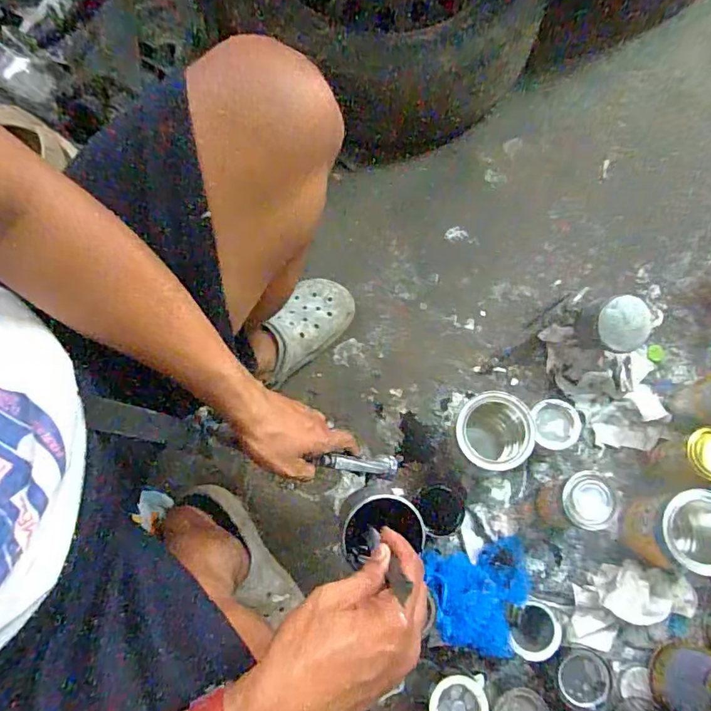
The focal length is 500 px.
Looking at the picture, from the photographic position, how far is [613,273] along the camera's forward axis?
0.86 metres

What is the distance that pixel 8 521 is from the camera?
325 millimetres

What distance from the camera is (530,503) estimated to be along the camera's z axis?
738 millimetres

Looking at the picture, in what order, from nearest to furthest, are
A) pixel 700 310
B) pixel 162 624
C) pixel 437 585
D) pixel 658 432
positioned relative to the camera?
1. pixel 162 624
2. pixel 437 585
3. pixel 658 432
4. pixel 700 310

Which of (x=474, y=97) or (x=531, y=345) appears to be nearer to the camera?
(x=531, y=345)

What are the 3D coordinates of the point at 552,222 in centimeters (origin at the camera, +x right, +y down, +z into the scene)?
(35.6, -23.7, 89.6)

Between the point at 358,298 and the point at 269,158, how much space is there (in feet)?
1.45

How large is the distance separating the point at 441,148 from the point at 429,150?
0.072ft

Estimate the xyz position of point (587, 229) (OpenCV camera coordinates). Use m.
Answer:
(0.418, -0.225, 0.890)

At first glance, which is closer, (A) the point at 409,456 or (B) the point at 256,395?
(B) the point at 256,395

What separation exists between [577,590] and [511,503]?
14.9 centimetres

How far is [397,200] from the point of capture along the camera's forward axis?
91.9 centimetres

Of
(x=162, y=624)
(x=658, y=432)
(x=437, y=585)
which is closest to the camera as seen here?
(x=162, y=624)

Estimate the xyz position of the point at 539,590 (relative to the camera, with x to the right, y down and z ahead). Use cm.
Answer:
(27.2, 34.6, 69.7)

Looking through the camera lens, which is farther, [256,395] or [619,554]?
[619,554]

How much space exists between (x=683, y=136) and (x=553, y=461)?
699 mm

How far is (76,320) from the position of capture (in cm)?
40.3

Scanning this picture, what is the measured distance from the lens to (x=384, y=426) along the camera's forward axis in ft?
2.61

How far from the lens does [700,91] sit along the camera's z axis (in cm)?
99.6

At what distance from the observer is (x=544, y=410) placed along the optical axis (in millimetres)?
725

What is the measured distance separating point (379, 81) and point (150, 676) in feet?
2.93

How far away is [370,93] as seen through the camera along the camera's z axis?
896 millimetres

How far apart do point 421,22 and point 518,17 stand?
0.15 m
